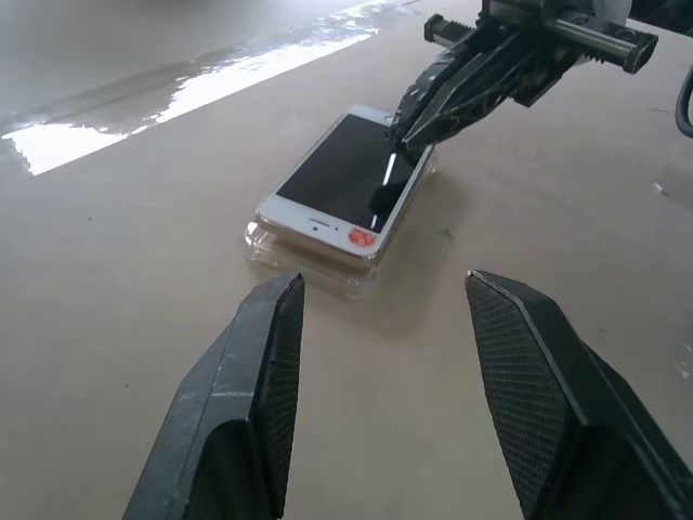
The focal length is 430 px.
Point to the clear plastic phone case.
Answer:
(310, 267)

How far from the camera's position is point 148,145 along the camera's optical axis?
209mm

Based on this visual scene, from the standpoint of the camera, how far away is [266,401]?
0.063 m

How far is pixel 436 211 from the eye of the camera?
0.212m

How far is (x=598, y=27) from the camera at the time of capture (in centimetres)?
17.0

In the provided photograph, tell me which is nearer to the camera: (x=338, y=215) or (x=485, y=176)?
(x=338, y=215)

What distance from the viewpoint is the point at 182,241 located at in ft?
0.564

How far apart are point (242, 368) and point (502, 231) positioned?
172mm

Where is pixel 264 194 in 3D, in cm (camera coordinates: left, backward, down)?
(3.9, -20.1, -3.2)

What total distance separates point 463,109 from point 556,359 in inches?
5.75

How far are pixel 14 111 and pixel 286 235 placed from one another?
15.6cm

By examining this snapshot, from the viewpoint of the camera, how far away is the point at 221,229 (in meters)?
0.181

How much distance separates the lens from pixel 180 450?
2.23 inches

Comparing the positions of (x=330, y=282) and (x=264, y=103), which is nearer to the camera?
(x=330, y=282)

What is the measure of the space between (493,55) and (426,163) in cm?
5.9

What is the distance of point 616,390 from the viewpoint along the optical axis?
62 mm

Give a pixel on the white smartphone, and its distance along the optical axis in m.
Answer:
[347, 179], 0.201 m

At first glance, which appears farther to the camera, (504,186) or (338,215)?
(504,186)

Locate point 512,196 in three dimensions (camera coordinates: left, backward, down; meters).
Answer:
(-0.089, -0.229, -0.035)
